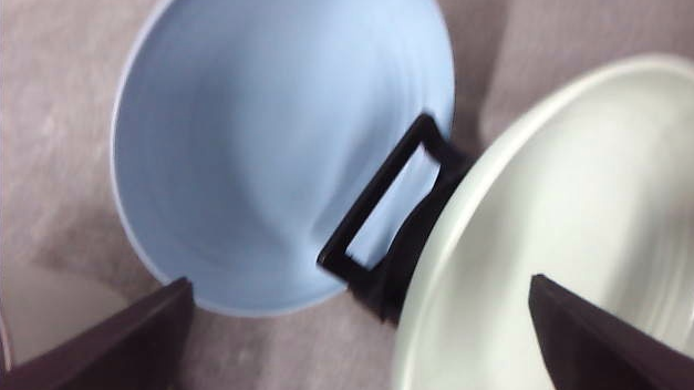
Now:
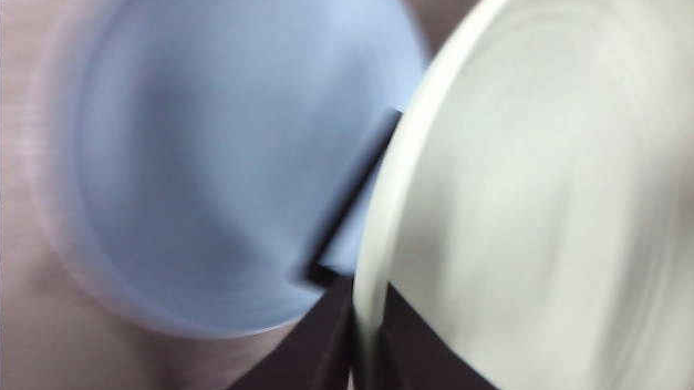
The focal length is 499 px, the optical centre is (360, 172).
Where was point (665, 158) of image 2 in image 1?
[654, 163]
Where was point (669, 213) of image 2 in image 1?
[654, 214]
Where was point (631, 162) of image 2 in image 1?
[623, 165]
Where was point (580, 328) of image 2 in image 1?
hidden
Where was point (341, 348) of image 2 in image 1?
on the gripper
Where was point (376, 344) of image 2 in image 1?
on the gripper
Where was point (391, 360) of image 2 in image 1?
on the gripper
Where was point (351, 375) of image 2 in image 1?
on the gripper
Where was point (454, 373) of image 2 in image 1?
on the gripper
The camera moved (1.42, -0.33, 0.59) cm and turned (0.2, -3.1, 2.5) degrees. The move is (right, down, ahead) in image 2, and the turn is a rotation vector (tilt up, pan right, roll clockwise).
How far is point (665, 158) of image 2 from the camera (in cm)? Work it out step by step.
In image 1: (654, 163)
Lens distortion: small
With the camera's turn undone = (654, 163) rotated by (-0.2, 3.1, -2.5) degrees = (691, 151)
Disparity in x = 691 − 665 = 26 px
Pixels from centre = 691 − 360 = 331 px
Depth = (focal length × move right − pixels from centre × move ahead) / disparity = (499 × 1.42 − 331 × 0.59) / 26 = (708.58 − 195.29) / 26 = 513.29 / 26 = 19.7 cm
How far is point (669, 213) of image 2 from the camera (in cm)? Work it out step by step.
In image 1: (654, 214)
Lens distortion: small
With the camera's turn undone = (654, 214) rotated by (-0.2, 3.1, -2.5) degrees = (693, 203)
Disparity in x = 693 − 669 = 24 px
Pixels from centre = 693 − 360 = 333 px
Depth = (focal length × move right − pixels from centre × move ahead) / disparity = (499 × 1.42 − 333 × 0.59) / 24 = (708.58 − 196.47) / 24 = 512.11 / 24 = 21.3 cm
